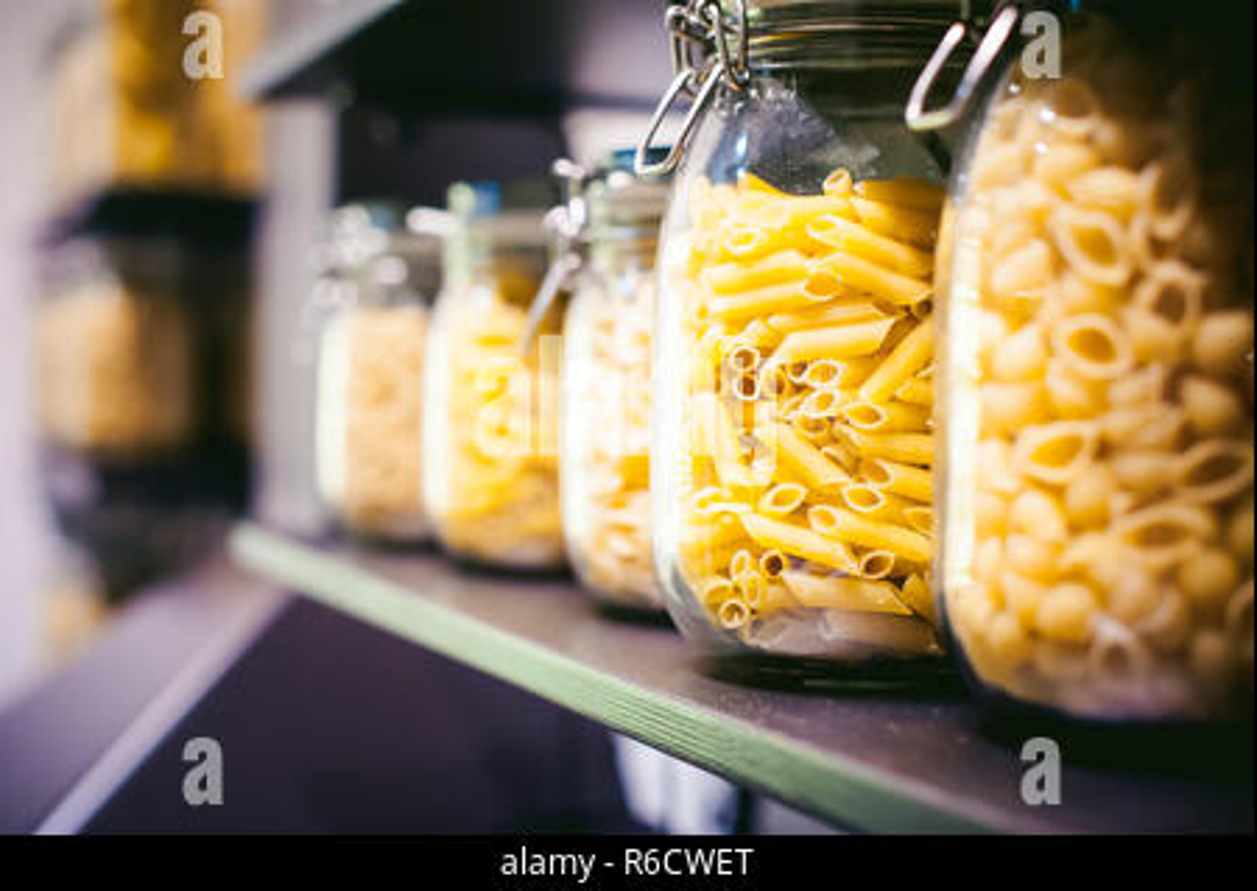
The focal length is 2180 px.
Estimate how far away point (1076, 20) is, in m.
0.612
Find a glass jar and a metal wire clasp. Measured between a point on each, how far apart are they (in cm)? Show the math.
Glass jar: at (610, 386), depth: about 83.2 cm
Metal wire clasp: at (565, 247), depth: about 89.9 cm
Offset across the image: about 6.2 cm
Depth offset = 89.9 - 83.2 = 6.7 cm
Total distance = sqrt(offset across the image^2 + depth offset^2) = sqrt(6.2^2 + 6.7^2) = 9.1 cm
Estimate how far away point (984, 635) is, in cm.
60.9
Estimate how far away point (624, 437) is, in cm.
81.5
